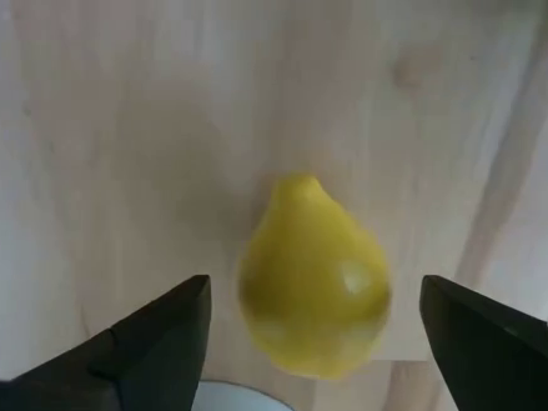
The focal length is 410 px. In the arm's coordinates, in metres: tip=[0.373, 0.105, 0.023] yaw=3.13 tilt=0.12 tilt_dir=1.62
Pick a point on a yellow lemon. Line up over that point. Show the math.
Yellow lemon: pixel (316, 286)
Spot straight below the gripper: (329, 292)
Offset right in the picture ≈ -0.003 m
Offset up in the picture ≈ 0.004 m
Picture right, in the arm's axes = (cos(yaw), sin(yaw)) = (cos(3.13), sin(3.13)) = (-1.000, 0.012)
Picture up, in the arm's axes = (-sin(yaw), cos(yaw)) = (-0.012, -1.000)
Move = offset right · picture right + offset up · picture up = -0.003 · (-1.000, 0.012) + 0.004 · (-0.012, -1.000) = (0.003, -0.004) m
New position = tip + move = (0.373, 0.105) + (0.003, -0.004) = (0.376, 0.101) m
Distance to move = √(0.003² + (-0.004)²) = 0.005 m
Lined up before moving (within 0.02 m)? 0.005 < 0.02, so yes
